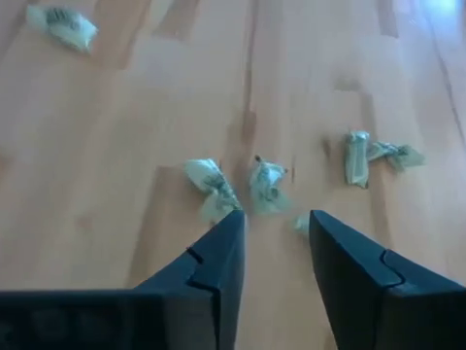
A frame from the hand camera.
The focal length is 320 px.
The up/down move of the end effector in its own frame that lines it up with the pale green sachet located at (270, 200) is 3.7 cm down.
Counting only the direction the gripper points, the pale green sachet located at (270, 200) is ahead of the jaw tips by 9.9 cm.
